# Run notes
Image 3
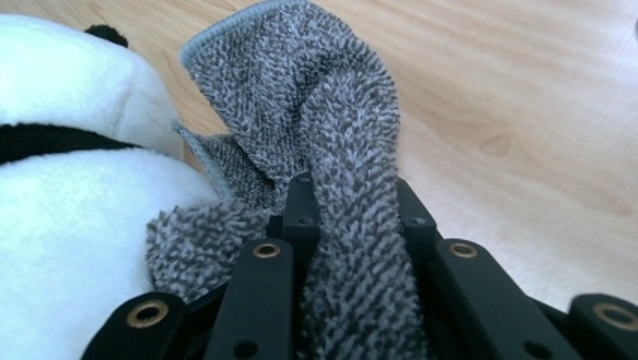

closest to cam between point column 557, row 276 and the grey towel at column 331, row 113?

The grey towel at column 331, row 113.

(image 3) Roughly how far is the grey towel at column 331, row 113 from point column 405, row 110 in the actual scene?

Approximately 9.7 centimeters.

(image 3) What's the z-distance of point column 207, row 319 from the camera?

Approximately 6.6 centimeters.

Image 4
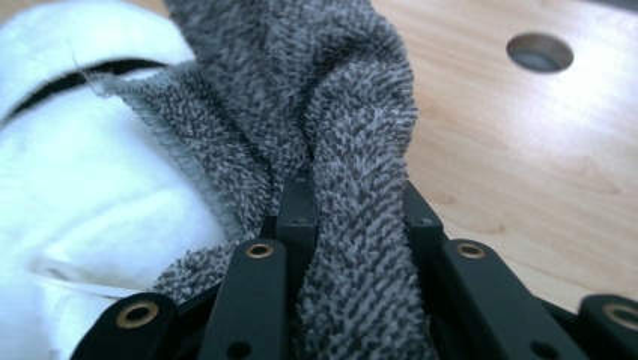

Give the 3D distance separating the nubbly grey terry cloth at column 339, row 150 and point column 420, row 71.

Approximately 21.3 centimeters.

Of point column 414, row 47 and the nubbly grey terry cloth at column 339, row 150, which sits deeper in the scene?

Point column 414, row 47.

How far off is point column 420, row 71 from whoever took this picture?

Approximately 26.6 centimeters.

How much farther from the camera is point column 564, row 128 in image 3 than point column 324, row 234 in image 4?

7.8 centimeters.

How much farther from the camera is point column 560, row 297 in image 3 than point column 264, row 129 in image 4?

2.6 centimeters.

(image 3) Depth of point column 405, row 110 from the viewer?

Approximately 17.9 centimeters.

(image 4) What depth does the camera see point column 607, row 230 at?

Approximately 19.0 centimeters.

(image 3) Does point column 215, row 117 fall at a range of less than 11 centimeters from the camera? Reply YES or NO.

NO.

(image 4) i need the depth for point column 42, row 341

Approximately 15.2 centimeters.

